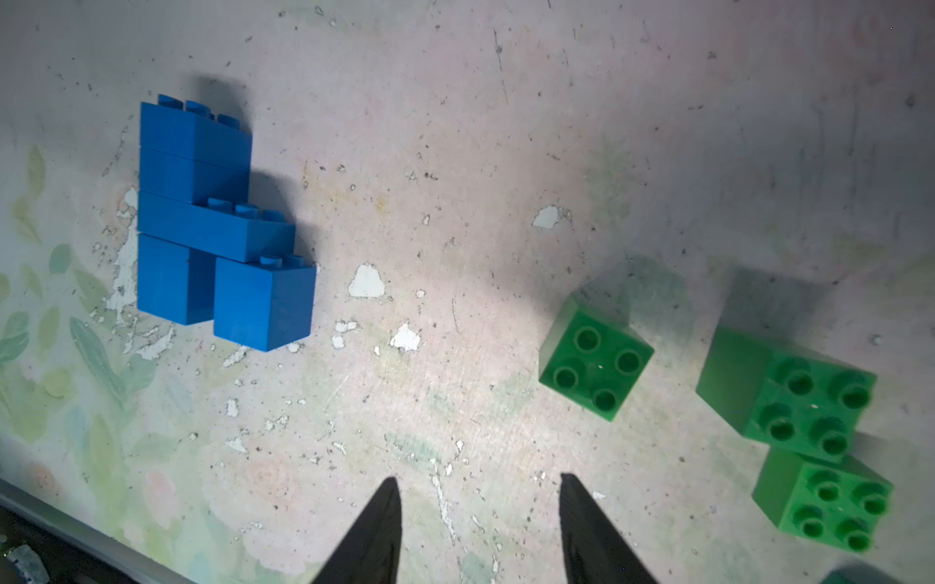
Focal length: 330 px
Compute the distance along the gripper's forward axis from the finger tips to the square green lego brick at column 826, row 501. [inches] About 0.8 in.
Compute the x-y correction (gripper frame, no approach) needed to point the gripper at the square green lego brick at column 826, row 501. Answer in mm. Shift 140 mm to the right and 37 mm down.
